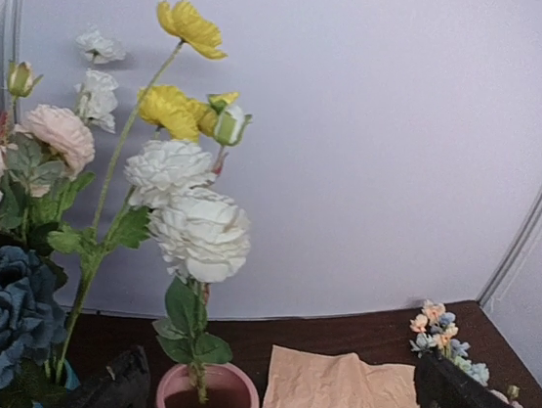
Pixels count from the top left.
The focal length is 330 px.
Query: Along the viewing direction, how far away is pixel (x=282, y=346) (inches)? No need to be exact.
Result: roughly 24 in
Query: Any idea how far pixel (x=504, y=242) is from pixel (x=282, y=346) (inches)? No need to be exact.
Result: roughly 27 in
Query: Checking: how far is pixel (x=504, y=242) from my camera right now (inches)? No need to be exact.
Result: roughly 30 in
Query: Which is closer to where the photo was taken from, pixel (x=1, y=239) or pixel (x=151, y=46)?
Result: pixel (x=1, y=239)
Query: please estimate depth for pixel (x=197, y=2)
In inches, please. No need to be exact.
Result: roughly 15 in
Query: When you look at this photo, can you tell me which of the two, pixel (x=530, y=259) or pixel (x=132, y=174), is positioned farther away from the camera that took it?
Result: pixel (x=530, y=259)
